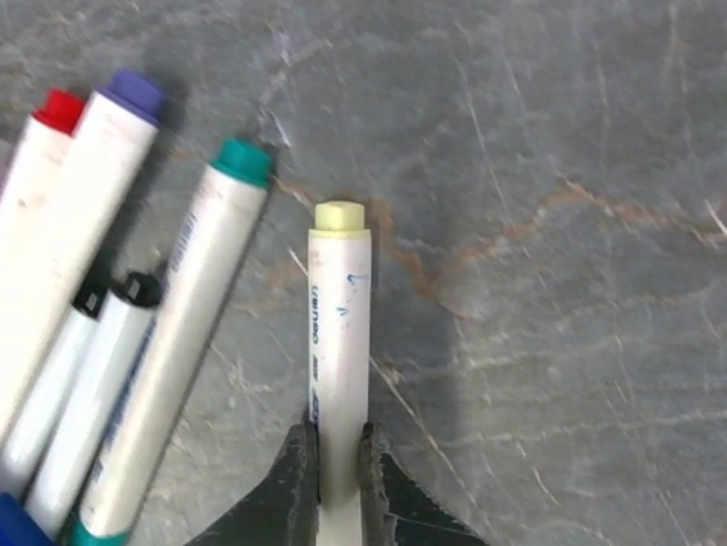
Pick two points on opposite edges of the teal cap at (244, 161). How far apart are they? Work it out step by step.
True size ≈ 1.1 cm
Edges: (220, 150), (268, 173)
Apparent size = √((268 − 220)² + (173 − 150)²) = 53 px
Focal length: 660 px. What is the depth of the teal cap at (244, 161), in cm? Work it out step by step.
Depth = focal length × true size ÷ apparent size = 660 × 1.1 ÷ 53 = 13.7 cm
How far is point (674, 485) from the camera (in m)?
0.153
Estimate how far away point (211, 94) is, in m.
0.136
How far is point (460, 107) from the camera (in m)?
0.135
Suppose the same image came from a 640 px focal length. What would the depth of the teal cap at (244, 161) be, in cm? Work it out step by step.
Depth = focal length × true size ÷ apparent size = 640 × 1.1 ÷ 53 = 13.3 cm
